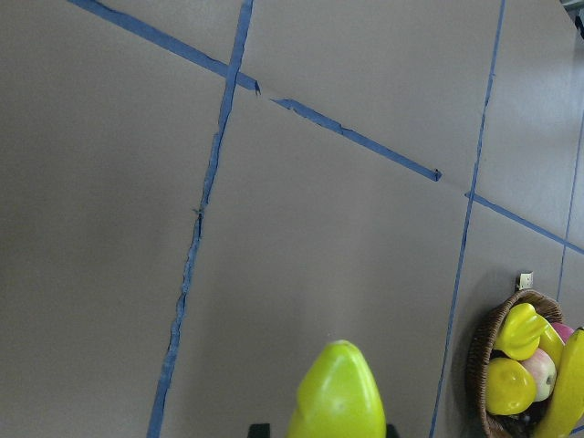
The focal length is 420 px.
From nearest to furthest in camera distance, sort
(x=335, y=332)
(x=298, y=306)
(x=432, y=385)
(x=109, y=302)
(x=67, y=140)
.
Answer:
(x=67, y=140) < (x=109, y=302) < (x=298, y=306) < (x=335, y=332) < (x=432, y=385)

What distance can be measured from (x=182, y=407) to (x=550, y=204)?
0.74 meters

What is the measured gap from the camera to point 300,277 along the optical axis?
15.32 inches

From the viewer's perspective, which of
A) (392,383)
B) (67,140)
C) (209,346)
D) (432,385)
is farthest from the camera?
(432,385)

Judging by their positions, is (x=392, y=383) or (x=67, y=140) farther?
(x=392, y=383)

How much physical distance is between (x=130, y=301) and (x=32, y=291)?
59mm

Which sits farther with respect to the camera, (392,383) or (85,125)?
(392,383)

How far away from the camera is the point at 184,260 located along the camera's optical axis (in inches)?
12.34

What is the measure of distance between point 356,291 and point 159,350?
21.2 cm

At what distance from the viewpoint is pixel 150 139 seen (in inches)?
11.43

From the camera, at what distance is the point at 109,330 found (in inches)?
11.08

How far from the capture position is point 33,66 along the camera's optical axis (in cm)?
24.3

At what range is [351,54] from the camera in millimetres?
411

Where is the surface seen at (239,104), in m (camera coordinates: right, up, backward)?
(-0.042, 0.092, -0.334)

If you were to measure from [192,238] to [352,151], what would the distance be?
7.47 inches

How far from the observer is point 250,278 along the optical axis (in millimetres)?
353

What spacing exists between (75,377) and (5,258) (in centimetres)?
8.7

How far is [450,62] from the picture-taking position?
20.65 inches

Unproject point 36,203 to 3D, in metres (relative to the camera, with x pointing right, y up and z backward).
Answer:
(-0.150, 0.011, -0.250)

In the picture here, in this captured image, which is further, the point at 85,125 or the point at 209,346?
the point at 209,346

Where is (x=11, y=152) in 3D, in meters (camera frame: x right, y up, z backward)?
(-0.159, 0.039, -0.239)

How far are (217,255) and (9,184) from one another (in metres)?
0.14

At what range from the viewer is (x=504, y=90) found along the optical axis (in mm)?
623
